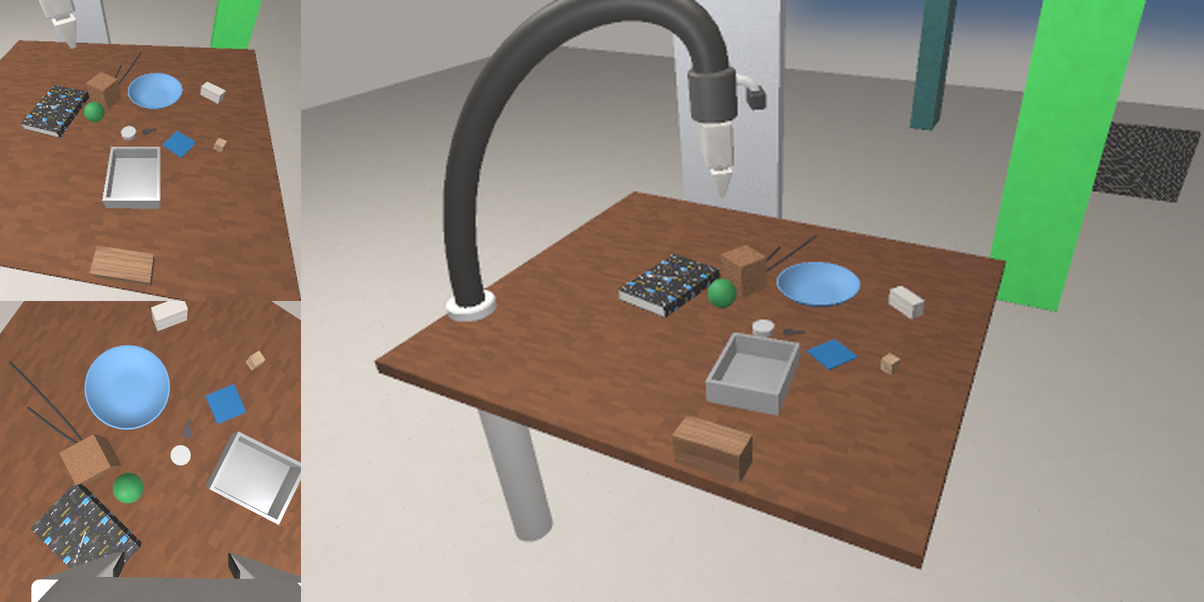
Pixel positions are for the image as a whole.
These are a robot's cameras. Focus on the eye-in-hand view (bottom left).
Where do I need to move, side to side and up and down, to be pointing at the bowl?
Left by 100mm, up by 204mm
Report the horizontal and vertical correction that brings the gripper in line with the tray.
Right by 162mm, up by 21mm
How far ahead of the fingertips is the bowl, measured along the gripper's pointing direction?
281mm
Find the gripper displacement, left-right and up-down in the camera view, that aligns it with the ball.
Left by 83mm, up by 7mm
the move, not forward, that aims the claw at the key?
Right by 25mm, up by 115mm
